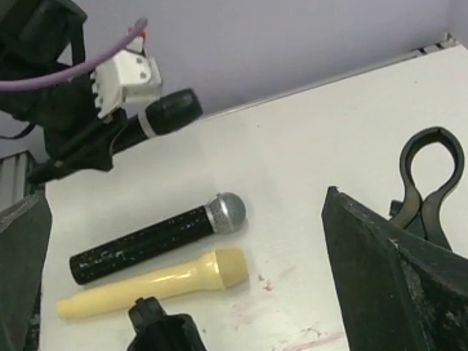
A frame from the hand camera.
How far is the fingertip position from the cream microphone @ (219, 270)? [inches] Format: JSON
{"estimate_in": 17.6}
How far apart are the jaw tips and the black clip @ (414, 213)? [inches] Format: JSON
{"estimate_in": 10.6}
